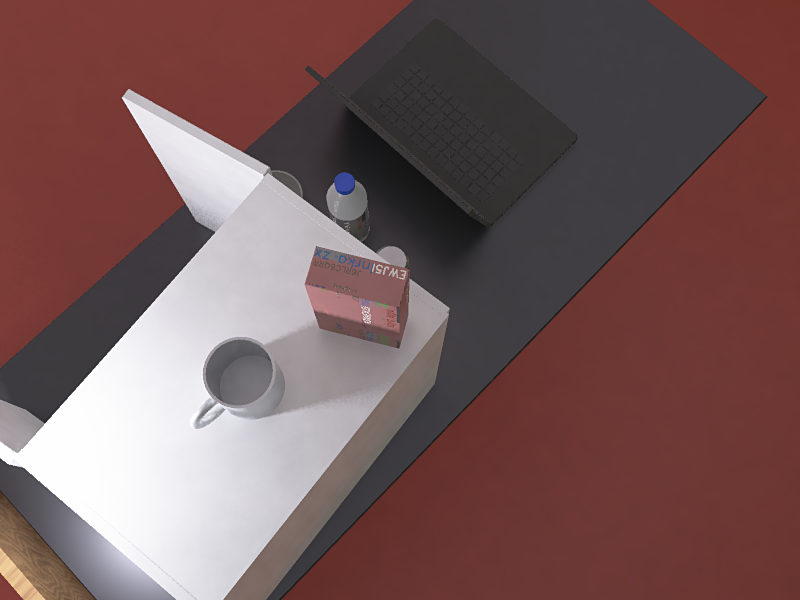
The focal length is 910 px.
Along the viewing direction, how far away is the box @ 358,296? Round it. Approximately 0.85 m
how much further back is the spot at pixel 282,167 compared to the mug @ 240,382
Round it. Approximately 0.54 m
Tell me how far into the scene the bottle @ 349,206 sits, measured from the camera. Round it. Approximately 1.36 m
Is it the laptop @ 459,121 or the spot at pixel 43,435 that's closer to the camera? The spot at pixel 43,435
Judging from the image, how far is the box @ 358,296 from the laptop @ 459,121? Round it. Approximately 0.77 m
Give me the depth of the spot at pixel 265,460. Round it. Approximately 0.98 m
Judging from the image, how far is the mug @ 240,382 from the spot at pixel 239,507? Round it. Approximately 0.13 m
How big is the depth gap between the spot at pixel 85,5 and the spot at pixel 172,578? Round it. Approximately 1.74 m
